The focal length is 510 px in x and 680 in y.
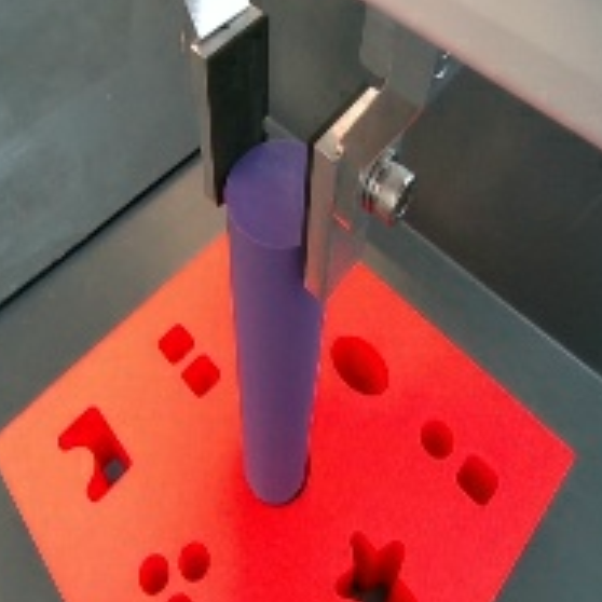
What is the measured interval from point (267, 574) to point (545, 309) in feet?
0.809

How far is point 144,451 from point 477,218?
0.867 ft

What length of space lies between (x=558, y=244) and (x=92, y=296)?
333mm

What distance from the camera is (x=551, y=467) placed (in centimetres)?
27.1

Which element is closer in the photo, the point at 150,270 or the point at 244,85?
the point at 244,85

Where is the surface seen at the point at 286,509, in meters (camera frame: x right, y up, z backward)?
(-0.008, -0.079, -0.253)

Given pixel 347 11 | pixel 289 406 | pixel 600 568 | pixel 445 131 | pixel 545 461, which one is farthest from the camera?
pixel 347 11

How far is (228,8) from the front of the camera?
0.429 feet

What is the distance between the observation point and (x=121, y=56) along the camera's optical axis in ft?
1.404

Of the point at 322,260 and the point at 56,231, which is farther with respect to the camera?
the point at 56,231

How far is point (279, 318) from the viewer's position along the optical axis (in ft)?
0.521

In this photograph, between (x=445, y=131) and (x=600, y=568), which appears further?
(x=445, y=131)

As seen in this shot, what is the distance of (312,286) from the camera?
138 mm

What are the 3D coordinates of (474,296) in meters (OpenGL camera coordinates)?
(0.128, 0.002, -0.390)

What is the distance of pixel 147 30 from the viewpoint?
1.447 ft

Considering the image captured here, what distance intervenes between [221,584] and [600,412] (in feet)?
0.856

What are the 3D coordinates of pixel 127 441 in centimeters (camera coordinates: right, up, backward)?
(-9.5, -5.8, -26.9)

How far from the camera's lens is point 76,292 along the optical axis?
381 mm

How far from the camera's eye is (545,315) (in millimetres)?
371

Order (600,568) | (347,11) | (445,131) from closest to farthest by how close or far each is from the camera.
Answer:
(600,568)
(445,131)
(347,11)

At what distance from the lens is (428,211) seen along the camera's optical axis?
408 mm

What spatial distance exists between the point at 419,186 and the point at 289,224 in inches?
11.27

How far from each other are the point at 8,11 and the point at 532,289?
427 mm
